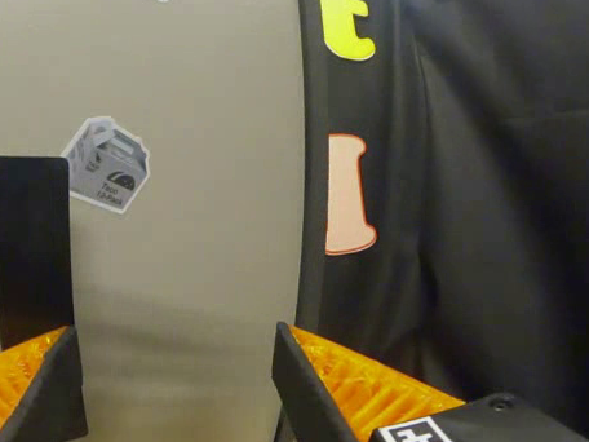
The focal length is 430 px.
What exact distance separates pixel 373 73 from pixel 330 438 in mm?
1087

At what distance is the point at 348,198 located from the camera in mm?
963

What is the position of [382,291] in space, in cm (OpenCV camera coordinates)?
(23.9, 21.1, 105.9)

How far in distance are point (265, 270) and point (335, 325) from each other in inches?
28.88

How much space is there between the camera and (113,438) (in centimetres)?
27.4

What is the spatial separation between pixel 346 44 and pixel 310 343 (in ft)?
3.385

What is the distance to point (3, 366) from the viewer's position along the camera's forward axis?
101mm

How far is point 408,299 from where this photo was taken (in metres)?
1.057

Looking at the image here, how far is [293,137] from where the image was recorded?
0.967 feet

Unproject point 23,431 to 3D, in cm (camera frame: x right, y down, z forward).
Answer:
(-6.2, 6.6, 7.7)

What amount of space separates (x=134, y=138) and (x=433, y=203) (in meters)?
0.917

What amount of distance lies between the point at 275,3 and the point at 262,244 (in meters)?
0.206

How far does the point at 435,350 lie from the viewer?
1020 mm

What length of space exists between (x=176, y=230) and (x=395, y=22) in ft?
3.694

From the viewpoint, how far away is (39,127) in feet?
0.682

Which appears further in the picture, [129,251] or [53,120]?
[129,251]

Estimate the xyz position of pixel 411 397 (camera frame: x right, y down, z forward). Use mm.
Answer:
(37, 58, 108)

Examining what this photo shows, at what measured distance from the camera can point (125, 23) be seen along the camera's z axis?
8.75 inches

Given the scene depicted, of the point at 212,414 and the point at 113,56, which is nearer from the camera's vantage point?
the point at 113,56

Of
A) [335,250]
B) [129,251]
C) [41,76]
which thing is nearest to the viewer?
[41,76]

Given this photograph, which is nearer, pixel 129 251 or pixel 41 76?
pixel 41 76

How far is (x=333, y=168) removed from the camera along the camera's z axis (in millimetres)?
940

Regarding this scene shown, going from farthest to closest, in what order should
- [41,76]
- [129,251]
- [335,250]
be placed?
[335,250]
[129,251]
[41,76]
